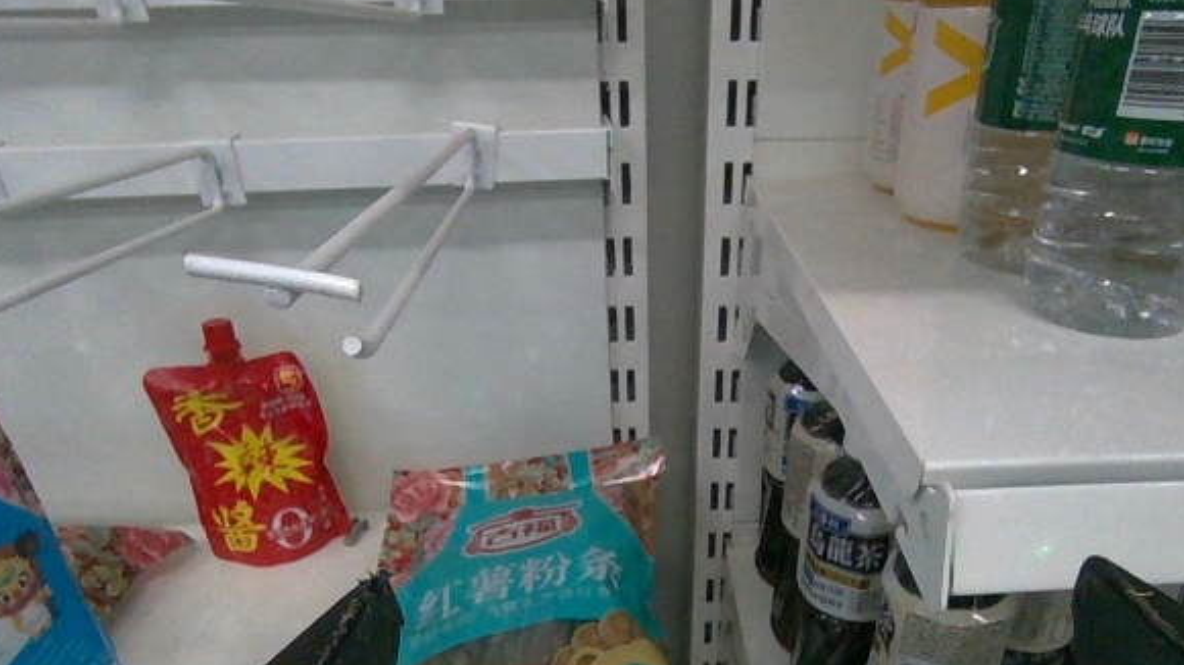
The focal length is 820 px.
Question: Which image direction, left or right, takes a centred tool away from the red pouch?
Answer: right

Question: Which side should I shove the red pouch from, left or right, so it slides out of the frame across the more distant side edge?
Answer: left

